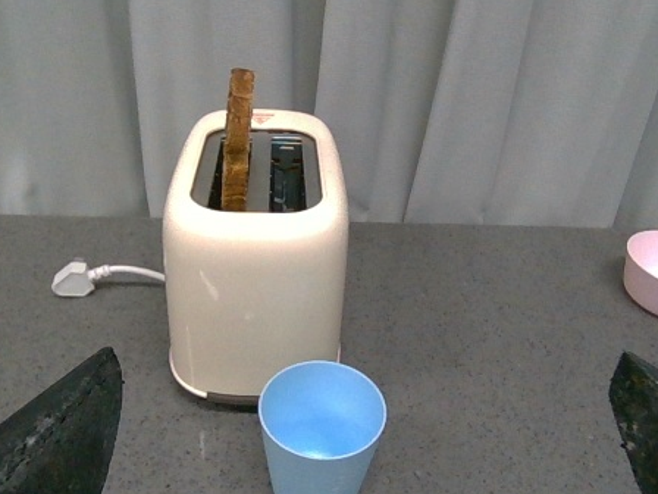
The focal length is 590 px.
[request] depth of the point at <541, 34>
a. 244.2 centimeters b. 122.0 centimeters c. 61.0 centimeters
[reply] c
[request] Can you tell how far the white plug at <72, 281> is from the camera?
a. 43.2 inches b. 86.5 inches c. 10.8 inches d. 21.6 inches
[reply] d
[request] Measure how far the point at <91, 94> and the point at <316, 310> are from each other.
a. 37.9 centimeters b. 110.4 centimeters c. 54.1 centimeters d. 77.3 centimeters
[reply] a
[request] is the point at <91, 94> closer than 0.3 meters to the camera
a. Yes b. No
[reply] b
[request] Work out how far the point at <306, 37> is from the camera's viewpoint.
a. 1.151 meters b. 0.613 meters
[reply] b
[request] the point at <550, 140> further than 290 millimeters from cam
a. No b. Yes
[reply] b
